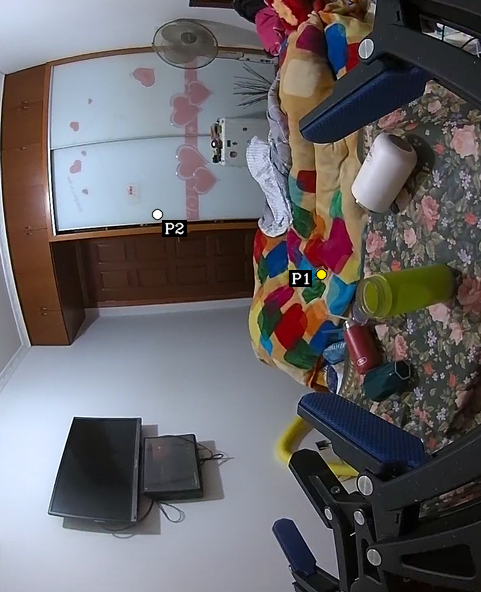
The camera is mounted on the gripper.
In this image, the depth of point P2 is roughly 2.32m.
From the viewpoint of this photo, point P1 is 1.07m away.
